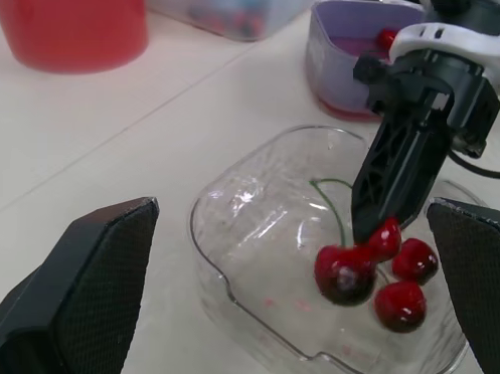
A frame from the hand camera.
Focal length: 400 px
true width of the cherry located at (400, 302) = 3.0 centimeters.
